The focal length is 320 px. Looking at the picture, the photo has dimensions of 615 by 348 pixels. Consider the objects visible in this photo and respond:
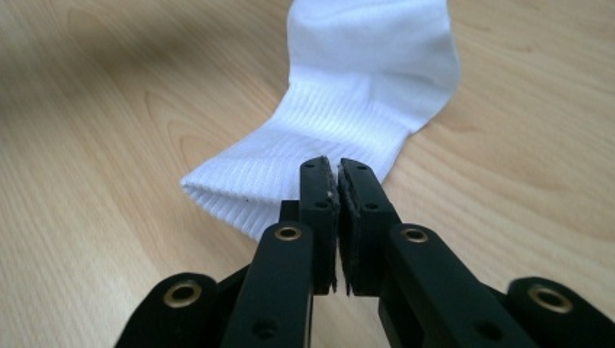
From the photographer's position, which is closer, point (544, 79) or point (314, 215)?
point (314, 215)

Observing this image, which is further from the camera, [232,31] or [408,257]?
[232,31]

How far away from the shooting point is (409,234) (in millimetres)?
72

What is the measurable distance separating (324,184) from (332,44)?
0.359 feet

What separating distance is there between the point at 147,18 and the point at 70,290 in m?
0.202

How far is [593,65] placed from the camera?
0.212 metres

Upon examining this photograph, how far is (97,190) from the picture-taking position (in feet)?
0.506

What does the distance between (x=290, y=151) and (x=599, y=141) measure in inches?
6.81

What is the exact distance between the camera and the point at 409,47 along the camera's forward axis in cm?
15.8

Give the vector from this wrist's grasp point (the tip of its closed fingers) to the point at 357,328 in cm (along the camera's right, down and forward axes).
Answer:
(1.1, 5.3, 0.8)

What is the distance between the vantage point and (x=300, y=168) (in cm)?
9.9

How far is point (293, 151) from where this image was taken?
0.154m

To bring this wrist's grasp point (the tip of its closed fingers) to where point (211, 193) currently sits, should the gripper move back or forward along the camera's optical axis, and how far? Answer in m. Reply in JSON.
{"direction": "forward", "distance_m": 0.022}

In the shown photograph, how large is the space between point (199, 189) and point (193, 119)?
62mm

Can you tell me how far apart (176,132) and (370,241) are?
13.8 cm

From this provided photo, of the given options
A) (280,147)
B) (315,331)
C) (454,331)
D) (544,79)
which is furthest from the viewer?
(544,79)

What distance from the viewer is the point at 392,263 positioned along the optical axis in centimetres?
6.9

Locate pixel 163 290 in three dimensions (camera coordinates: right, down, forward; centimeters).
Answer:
(-2.7, 2.2, 5.9)

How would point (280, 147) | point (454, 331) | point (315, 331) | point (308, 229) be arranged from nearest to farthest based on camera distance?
point (454, 331), point (308, 229), point (315, 331), point (280, 147)

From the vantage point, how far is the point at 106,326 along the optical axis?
0.121m

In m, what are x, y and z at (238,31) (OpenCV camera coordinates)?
(-0.050, -0.104, 0.230)

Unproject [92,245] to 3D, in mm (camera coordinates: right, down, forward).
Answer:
(-95, 32, 139)

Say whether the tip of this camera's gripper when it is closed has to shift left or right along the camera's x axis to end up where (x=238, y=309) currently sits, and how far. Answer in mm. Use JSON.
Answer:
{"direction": "left", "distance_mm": 20}

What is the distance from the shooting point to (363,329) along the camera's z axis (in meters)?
0.120

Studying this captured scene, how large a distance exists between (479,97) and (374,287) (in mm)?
164

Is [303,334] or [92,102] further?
[92,102]

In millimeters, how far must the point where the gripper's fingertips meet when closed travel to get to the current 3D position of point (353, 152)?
55
